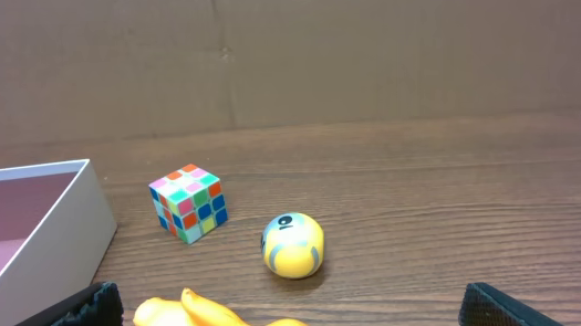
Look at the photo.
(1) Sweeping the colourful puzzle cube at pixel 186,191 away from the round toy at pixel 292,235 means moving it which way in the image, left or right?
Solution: left
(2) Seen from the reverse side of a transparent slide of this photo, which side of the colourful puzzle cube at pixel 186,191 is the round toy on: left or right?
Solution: left
